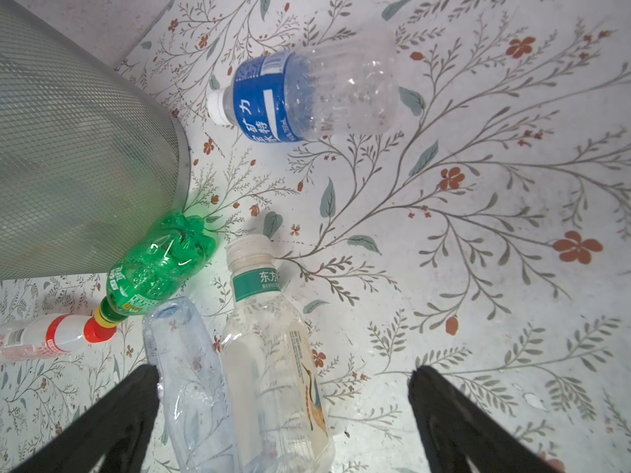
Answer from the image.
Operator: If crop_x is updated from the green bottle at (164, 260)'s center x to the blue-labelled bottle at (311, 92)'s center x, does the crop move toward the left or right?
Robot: right
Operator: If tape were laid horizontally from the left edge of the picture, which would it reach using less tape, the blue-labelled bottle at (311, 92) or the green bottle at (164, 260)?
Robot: the green bottle
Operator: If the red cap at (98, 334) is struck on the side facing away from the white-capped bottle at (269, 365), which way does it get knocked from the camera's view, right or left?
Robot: right
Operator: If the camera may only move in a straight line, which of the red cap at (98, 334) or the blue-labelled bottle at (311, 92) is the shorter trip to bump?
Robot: the blue-labelled bottle
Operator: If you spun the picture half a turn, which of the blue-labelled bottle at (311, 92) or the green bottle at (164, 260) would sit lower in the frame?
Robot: the blue-labelled bottle
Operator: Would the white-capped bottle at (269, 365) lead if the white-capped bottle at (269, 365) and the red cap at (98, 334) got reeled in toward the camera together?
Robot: yes
